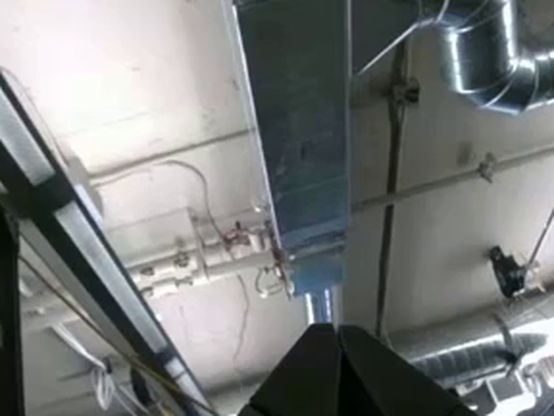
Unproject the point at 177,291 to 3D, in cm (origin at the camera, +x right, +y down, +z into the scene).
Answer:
(-63.7, 54.1, 403.1)

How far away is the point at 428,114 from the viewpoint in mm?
3419

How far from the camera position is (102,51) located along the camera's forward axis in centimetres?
261.7

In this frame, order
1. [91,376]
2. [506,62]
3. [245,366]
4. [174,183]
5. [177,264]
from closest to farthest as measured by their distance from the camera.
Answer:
[506,62] → [174,183] → [177,264] → [91,376] → [245,366]

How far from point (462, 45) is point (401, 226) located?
1.583 metres

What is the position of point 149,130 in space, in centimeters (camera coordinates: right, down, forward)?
(-60.6, -36.6, 301.0)

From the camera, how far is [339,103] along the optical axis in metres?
2.691

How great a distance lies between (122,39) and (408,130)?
1.632m

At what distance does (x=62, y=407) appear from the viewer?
4.613m

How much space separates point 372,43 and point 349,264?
2.010 meters

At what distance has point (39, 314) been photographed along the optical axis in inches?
143.54

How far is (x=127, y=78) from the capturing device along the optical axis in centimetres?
275.2

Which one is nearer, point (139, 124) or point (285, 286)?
point (139, 124)

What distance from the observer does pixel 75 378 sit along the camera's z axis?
4.367 meters

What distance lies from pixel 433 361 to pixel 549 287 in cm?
119.2

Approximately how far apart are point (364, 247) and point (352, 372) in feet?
13.555

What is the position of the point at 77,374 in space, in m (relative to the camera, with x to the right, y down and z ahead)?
(-1.394, 1.167, 4.352)

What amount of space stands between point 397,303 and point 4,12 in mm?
3515

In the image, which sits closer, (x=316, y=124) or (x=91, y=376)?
(x=316, y=124)

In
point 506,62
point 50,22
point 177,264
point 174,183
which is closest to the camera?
point 50,22

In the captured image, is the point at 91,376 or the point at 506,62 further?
the point at 91,376

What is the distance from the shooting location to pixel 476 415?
70 millimetres

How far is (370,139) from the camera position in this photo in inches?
136.83
